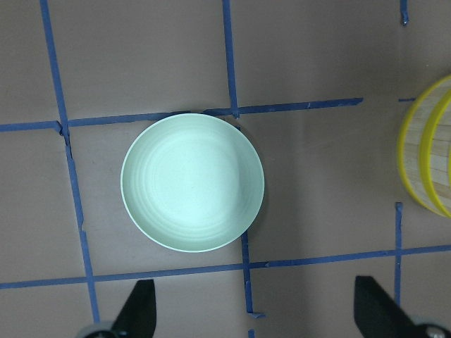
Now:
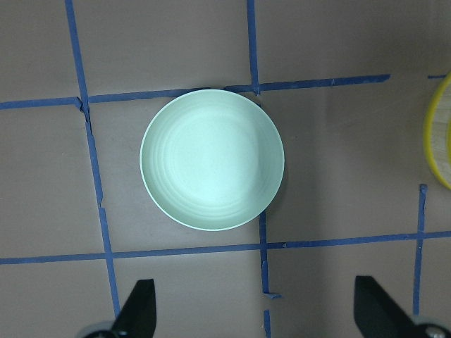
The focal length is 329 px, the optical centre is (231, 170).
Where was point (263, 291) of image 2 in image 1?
[247, 311]
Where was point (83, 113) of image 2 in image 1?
[63, 136]
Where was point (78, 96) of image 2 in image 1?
[58, 119]
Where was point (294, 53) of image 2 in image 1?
[271, 77]
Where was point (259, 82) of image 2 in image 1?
[238, 105]
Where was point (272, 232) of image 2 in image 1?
[254, 252]
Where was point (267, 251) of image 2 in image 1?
[250, 270]
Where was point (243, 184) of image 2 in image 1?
[224, 205]
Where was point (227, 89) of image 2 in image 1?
[207, 113]
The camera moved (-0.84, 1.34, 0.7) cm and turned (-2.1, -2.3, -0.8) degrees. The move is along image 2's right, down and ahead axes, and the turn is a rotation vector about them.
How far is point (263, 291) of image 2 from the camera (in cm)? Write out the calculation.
In image 1: (247, 311)
Lens distortion: small
With the camera's turn undone = (247, 311) rotated by (2.1, 2.3, 0.8) degrees = (258, 298)
Disparity in y = 298 - 291 = 7 px, too small to triangulate
Estimated depth ≈ 54.7 cm
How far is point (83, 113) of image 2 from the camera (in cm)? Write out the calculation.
In image 1: (63, 136)
Lens distortion: small
With the camera's turn undone = (63, 136) rotated by (2.1, 2.3, 0.8) degrees = (79, 122)
Disparity in y = 122 - 113 = 9 px, too small to triangulate
Estimated depth ≈ 46.7 cm
